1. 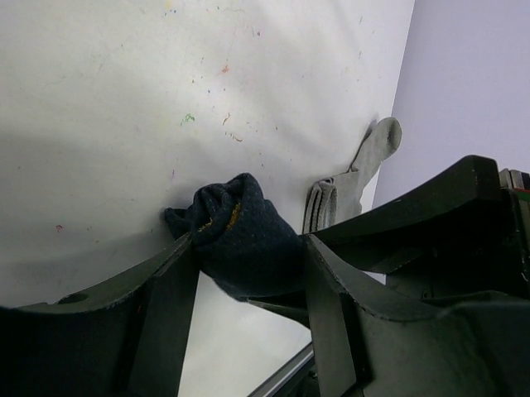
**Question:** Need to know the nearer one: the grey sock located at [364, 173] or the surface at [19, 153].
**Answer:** the surface at [19, 153]

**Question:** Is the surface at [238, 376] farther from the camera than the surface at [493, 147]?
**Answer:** no

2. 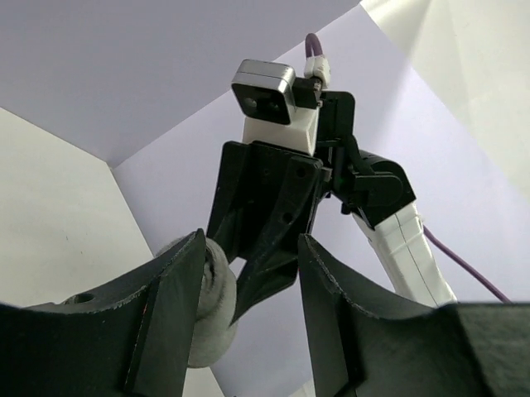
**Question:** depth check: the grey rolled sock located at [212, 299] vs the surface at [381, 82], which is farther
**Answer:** the surface at [381, 82]

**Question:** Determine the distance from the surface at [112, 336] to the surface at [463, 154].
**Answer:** ~928mm

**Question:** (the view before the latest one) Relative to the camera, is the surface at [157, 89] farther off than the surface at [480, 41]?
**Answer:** no

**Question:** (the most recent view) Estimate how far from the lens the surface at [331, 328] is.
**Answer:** ~79mm

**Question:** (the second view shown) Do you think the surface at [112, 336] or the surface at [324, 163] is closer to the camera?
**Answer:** the surface at [112, 336]

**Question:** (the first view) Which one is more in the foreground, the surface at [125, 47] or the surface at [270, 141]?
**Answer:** the surface at [125, 47]

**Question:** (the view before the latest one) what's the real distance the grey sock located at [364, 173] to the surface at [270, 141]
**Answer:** ~284mm

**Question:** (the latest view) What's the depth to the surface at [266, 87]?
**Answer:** ~213mm

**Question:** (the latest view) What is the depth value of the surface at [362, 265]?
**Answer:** ~781mm

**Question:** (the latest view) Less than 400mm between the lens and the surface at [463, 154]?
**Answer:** no

